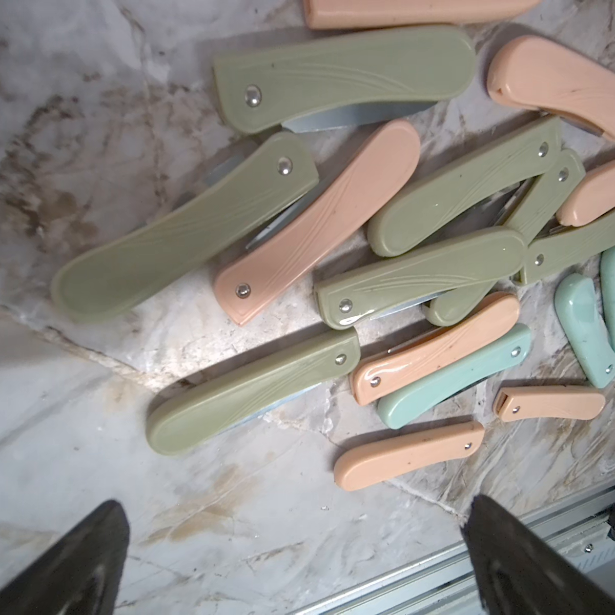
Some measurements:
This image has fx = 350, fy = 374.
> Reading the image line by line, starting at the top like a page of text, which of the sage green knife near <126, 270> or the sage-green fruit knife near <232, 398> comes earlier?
the sage green knife
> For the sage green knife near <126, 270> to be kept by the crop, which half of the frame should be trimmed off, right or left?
right
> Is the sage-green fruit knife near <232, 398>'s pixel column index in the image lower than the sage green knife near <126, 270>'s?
no
